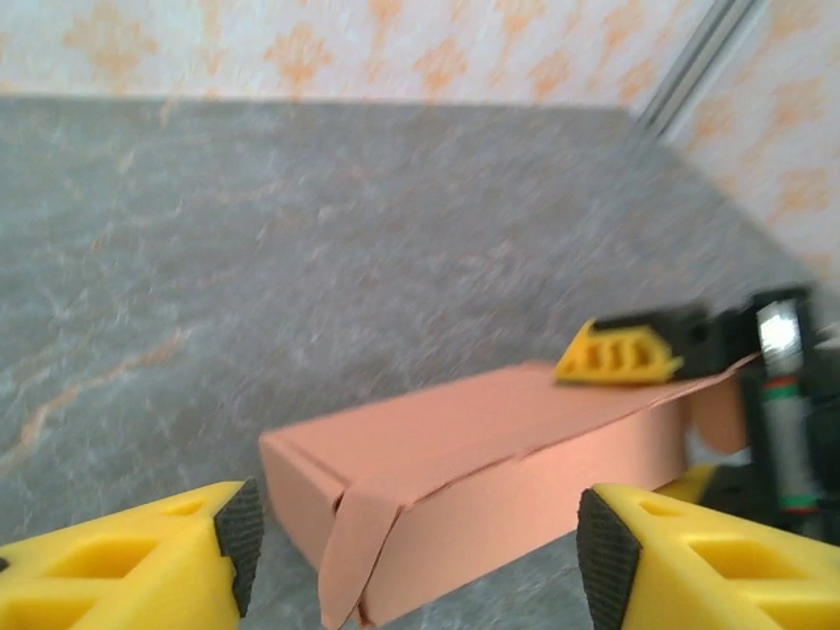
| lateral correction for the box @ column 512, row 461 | right |
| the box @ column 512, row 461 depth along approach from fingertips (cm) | 4.7 |
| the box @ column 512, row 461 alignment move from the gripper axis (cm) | 2.7 right, 3.1 down |
